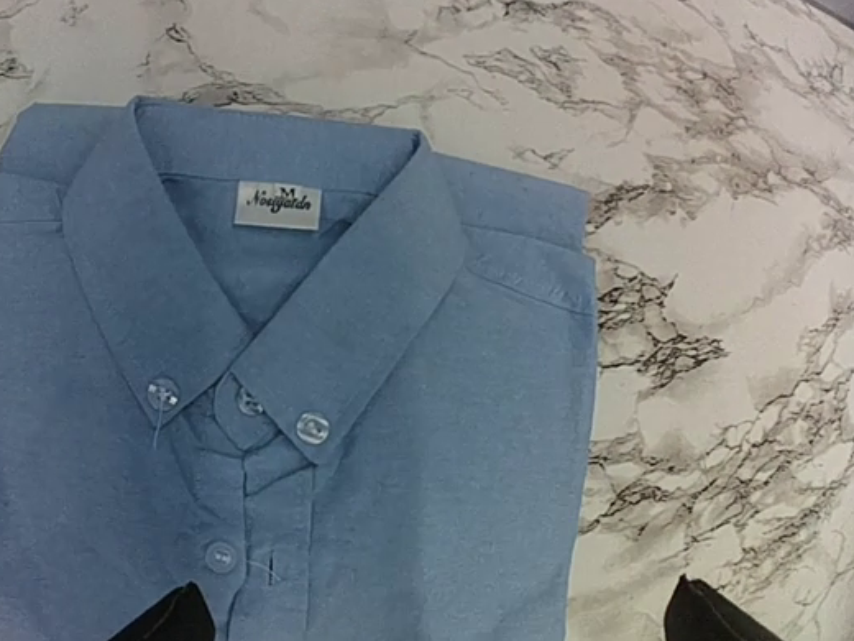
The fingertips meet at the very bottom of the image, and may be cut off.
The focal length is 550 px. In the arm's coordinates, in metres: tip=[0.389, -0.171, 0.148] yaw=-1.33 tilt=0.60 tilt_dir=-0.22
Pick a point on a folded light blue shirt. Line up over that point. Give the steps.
Folded light blue shirt: pixel (258, 406)
Going straight down, the gripper lands at: (353, 508)
Gap right in the image: about -0.035 m
Gap up in the image: about 0.038 m
Image right, in the arm's axes = (cos(yaw), sin(yaw)) = (cos(-1.33), sin(-1.33)) = (0.238, -0.971)
Image up, in the arm's axes = (-sin(yaw), cos(yaw)) = (0.971, 0.238)
Move = gap right * image right + gap up * image up = -0.035 * (0.238, -0.971) + 0.038 * (0.971, 0.238) = (0.029, 0.043) m
New position = tip + move = (0.389, -0.171) + (0.029, 0.043) = (0.418, -0.128) m
Length of the move = sqrt(0.029^2 + 0.043^2) = 0.052 m
Already lined up (within 0.02 m)? 0.052 >= 0.02, so no
